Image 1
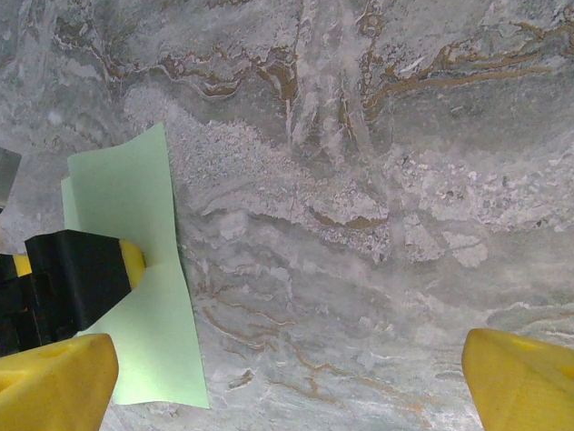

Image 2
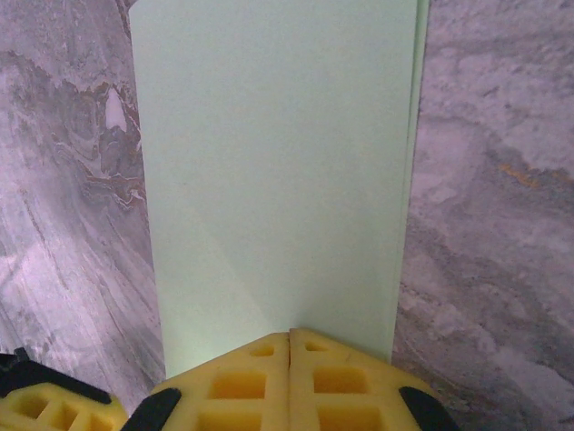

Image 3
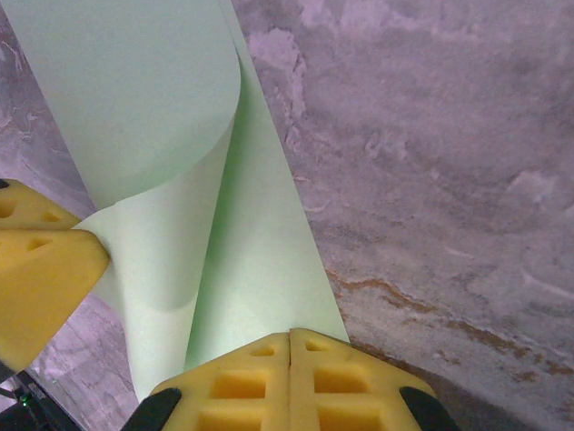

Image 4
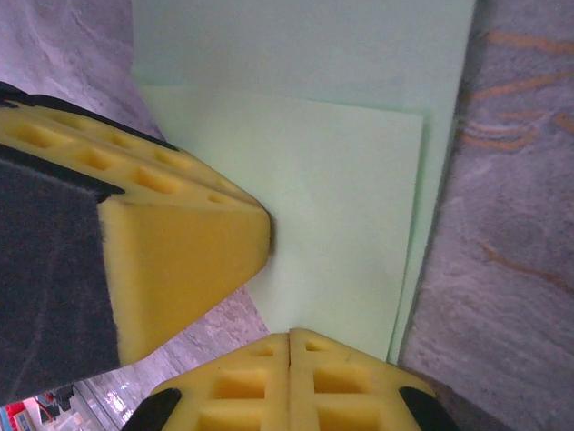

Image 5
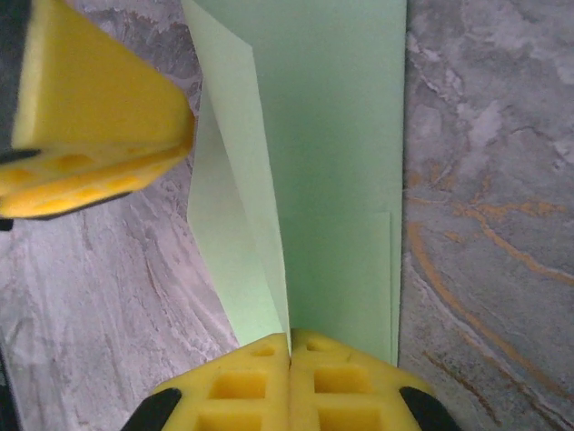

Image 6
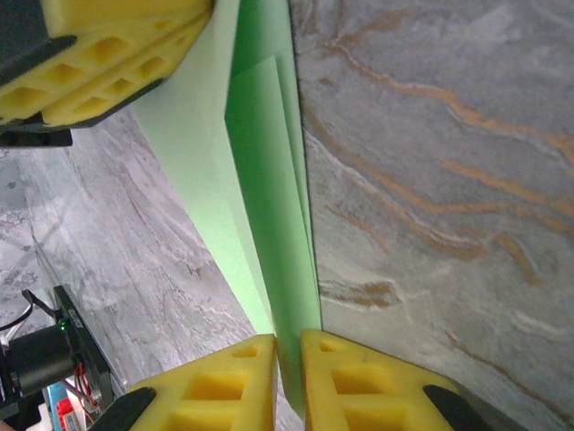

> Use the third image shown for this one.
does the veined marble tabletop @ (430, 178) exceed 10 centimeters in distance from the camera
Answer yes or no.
no
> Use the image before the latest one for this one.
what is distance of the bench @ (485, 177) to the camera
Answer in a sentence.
Judging by eye, the bench @ (485, 177) is 7.6 centimeters from the camera.
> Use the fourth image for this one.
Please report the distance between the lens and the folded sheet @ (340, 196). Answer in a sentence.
The camera is separated from the folded sheet @ (340, 196) by 7.3 centimeters.
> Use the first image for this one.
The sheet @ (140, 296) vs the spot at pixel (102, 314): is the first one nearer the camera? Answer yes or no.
no
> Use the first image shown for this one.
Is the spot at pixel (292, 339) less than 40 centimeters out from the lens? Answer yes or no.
yes
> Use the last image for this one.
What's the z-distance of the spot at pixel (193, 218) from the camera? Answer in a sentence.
The spot at pixel (193, 218) is at a depth of 13.1 centimeters.
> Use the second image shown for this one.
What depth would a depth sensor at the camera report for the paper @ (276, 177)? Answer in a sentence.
Relative to the camera, the paper @ (276, 177) sits at a depth of 9.0 centimeters.
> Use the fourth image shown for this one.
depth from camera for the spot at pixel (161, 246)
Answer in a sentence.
Relative to the camera, the spot at pixel (161, 246) sits at a depth of 6.6 centimeters.
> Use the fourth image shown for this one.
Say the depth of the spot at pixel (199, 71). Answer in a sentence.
The distance from the camera to the spot at pixel (199, 71) is 9.3 centimeters.
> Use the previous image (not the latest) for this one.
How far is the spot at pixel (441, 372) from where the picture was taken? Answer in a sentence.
From where the picture was taken, the spot at pixel (441, 372) is about 7.7 centimeters away.
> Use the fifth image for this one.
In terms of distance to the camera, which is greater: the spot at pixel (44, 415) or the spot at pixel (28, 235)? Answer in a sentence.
In terms of distance to the camera, between the spot at pixel (44, 415) and the spot at pixel (28, 235) the larger belongs to the spot at pixel (28, 235).
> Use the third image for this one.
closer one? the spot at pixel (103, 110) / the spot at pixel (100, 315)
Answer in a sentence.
Of the spot at pixel (103, 110) and the spot at pixel (100, 315), nearest the camera position is the spot at pixel (103, 110).
